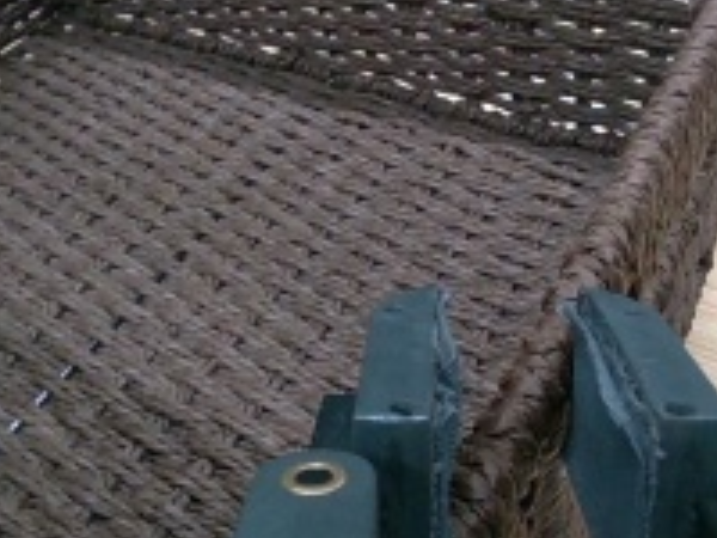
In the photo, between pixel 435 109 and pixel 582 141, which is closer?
pixel 582 141

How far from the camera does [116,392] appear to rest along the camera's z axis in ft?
0.86

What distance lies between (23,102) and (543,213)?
0.860 feet

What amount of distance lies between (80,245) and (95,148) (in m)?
0.06

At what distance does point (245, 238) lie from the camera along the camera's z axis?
0.997 ft

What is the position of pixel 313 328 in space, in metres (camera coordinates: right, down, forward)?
(-0.014, 0.020, 0.265)

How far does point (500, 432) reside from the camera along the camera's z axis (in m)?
0.09

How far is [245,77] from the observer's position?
381 mm

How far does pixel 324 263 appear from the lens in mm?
285

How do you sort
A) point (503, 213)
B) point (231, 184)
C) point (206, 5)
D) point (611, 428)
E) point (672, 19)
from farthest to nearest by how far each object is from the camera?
point (206, 5) > point (231, 184) > point (503, 213) > point (672, 19) > point (611, 428)

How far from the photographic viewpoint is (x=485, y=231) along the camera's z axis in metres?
0.28

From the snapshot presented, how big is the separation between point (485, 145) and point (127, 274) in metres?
0.15

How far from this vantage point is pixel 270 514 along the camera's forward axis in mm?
64

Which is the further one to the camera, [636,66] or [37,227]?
[37,227]

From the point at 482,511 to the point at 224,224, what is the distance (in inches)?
9.54

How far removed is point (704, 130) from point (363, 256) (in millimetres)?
140

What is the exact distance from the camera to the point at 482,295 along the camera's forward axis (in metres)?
0.26

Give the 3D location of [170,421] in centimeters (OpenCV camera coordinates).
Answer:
(-5.9, 4.8, 25.1)

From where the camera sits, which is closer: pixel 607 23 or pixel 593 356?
pixel 593 356

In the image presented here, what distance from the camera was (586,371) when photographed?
0.09 meters

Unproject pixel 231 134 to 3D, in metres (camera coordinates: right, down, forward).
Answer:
(-0.054, -0.058, 0.351)

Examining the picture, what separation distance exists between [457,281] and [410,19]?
4.63 inches

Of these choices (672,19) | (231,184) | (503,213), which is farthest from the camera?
(231,184)
